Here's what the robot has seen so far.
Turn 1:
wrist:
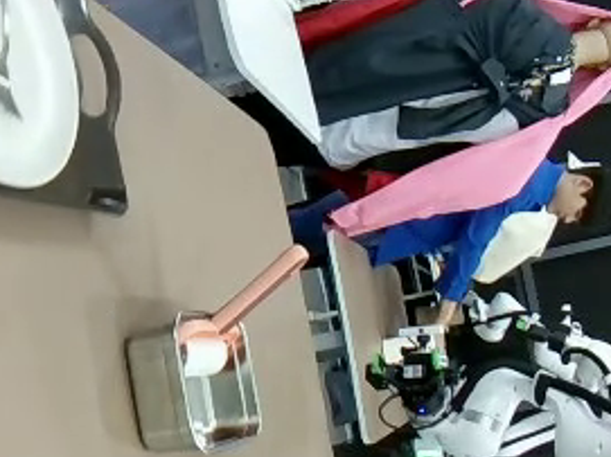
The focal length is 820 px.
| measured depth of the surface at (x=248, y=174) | 119.1 centimetres |
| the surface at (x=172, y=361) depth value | 66.9 centimetres |
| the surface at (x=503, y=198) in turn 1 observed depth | 226.1 centimetres |
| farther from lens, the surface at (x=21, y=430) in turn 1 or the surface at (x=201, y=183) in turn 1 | the surface at (x=201, y=183) in turn 1 |
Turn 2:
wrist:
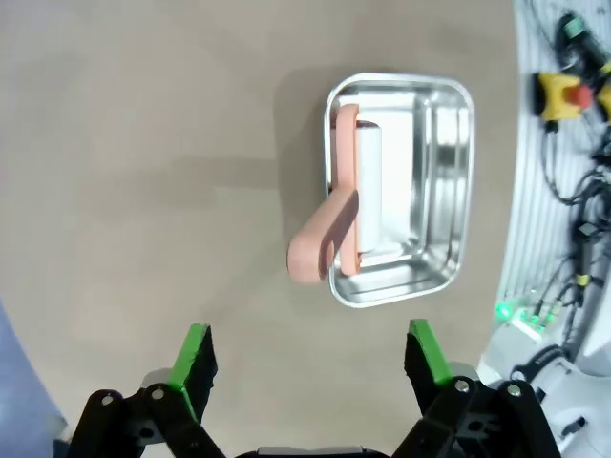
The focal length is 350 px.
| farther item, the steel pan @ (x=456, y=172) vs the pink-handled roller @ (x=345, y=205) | the steel pan |
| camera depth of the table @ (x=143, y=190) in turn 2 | 26.9 centimetres |
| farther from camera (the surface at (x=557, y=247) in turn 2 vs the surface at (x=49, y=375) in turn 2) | the surface at (x=557, y=247) in turn 2 |
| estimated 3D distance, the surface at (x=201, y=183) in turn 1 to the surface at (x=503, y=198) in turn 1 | 144.9 centimetres |
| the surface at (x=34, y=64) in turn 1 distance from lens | 62.0 centimetres |
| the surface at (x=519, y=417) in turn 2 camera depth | 8.2 centimetres |
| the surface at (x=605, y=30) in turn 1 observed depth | 216.5 centimetres |
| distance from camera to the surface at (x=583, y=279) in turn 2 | 61.7 centimetres |
